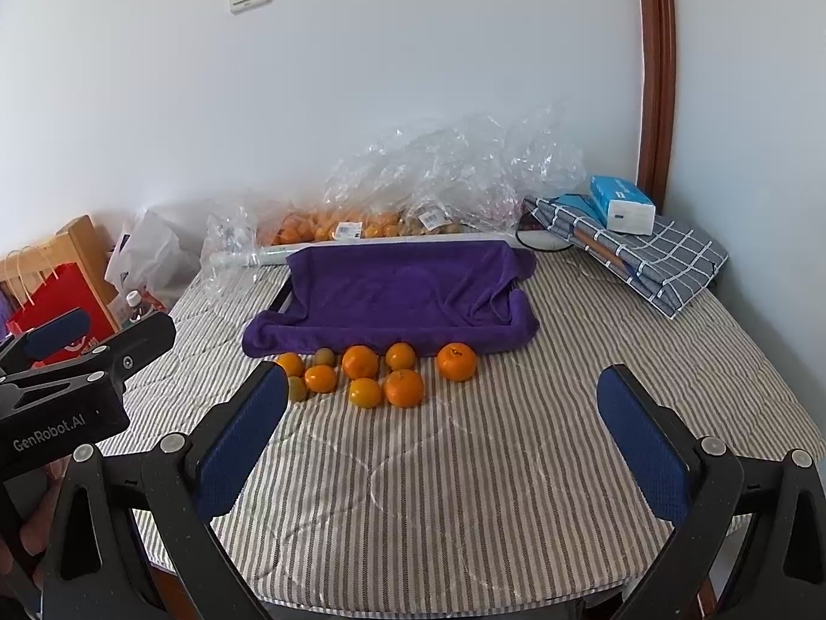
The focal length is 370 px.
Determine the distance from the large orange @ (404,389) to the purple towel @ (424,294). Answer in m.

Approximately 0.185 m

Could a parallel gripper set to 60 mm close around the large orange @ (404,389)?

Yep

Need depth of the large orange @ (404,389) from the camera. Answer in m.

Approximately 0.350 m

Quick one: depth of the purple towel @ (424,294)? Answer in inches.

Approximately 20.4 in

